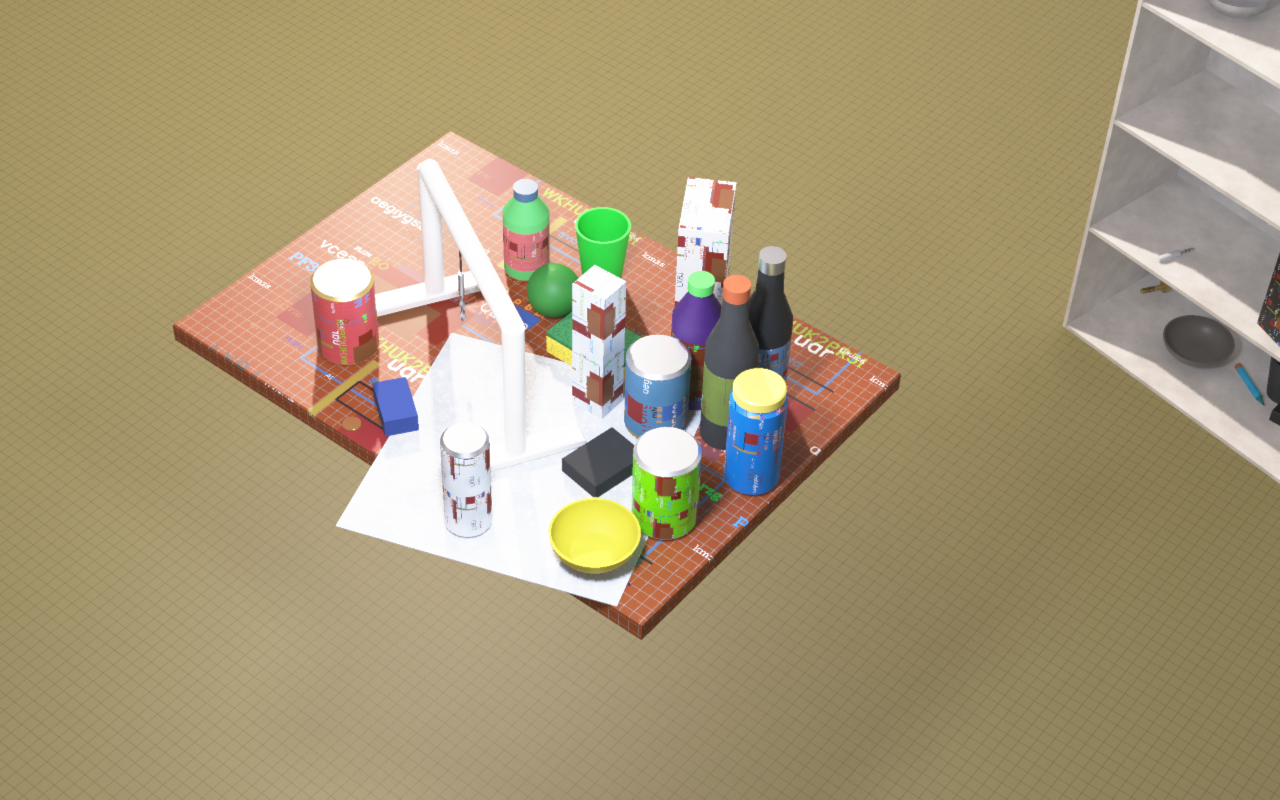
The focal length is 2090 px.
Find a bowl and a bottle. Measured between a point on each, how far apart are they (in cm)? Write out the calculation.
Bowl: pixel (594, 534), depth ≈ 230.7 cm
Bottle: pixel (525, 231), depth ≈ 255.0 cm
Difference in the image plane ≈ 36.5 cm
Depth difference = 255.0 - 230.7 = 24.3 cm
Straight-line distance = √(difference in the image plane² + depth difference²) = √(36.5² + 24.3²) = 43.8 cm
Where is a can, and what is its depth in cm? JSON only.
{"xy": [466, 479], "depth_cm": 223.3}
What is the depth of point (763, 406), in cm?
225.8
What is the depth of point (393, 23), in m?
4.471
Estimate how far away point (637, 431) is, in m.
2.404
